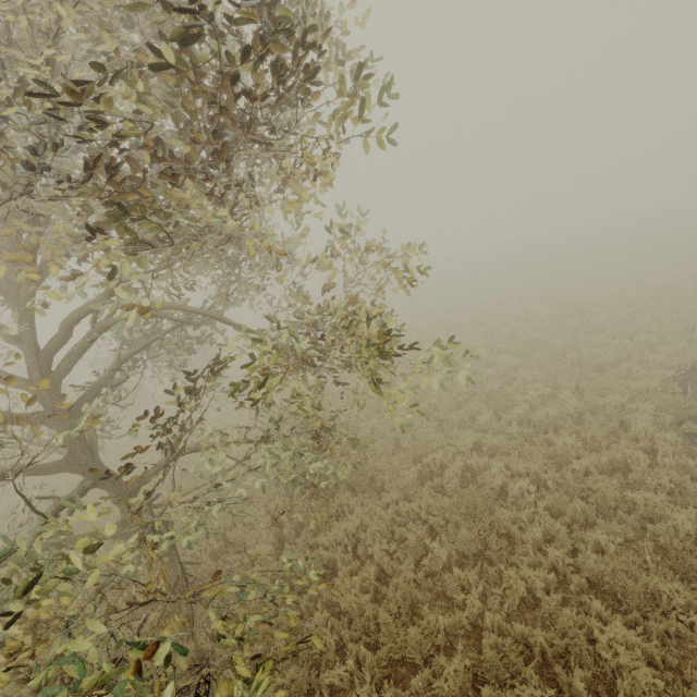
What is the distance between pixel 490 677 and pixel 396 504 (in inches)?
152

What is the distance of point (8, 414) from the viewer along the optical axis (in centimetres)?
515

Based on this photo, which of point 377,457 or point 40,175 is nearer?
point 40,175

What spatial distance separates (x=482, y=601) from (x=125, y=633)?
638cm

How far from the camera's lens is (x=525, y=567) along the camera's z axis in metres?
5.65

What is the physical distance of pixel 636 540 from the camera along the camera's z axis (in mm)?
5934

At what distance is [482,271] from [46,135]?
29767mm

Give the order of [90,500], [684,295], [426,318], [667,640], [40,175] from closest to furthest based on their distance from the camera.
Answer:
[40,175] < [667,640] < [90,500] < [684,295] < [426,318]

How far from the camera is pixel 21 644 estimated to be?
9.70ft

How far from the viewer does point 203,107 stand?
2645 mm

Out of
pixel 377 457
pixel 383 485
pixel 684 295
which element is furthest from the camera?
pixel 684 295

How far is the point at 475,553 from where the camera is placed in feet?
21.3

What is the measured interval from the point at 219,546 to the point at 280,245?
7027mm

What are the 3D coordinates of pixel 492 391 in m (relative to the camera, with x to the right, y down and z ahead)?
(4.68, 1.40, 11.30)

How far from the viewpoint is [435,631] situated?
5289mm

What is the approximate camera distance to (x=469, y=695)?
4.64 metres

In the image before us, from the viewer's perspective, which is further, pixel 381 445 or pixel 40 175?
pixel 381 445

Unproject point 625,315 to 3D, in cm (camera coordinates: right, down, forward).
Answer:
(1094, -131, 1376)

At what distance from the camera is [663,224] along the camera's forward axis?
28.5 metres

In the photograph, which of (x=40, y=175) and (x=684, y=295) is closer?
(x=40, y=175)

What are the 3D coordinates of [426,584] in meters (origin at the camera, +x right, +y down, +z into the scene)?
(1.32, 4.01, 5.92)
